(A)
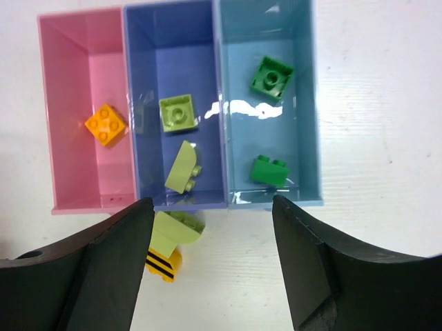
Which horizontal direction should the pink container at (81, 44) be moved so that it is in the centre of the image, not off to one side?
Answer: right
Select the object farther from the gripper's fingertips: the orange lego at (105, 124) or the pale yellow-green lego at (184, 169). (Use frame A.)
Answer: orange lego
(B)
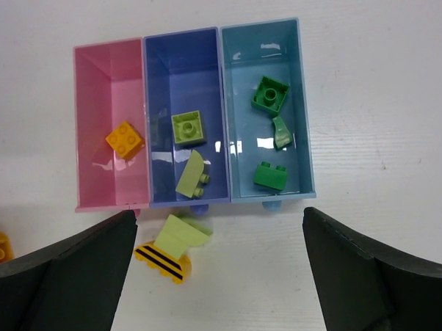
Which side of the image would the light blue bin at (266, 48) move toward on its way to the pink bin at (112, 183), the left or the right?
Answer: left
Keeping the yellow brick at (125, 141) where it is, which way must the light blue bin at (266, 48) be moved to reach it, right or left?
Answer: left
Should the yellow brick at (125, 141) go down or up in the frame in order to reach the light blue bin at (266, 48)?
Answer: up
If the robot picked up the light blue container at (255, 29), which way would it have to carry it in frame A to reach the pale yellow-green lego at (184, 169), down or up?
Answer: down
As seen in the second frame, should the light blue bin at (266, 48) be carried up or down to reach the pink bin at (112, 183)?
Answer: down
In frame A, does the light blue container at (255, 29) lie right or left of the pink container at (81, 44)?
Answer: right
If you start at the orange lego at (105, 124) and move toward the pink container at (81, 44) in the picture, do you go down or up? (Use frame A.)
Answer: up
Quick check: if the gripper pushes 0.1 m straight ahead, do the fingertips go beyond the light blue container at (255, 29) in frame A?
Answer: No
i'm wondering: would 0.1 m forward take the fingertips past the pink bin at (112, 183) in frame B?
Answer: No
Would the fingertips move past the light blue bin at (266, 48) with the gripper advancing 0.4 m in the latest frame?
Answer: Yes
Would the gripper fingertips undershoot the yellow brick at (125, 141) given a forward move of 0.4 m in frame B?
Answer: No
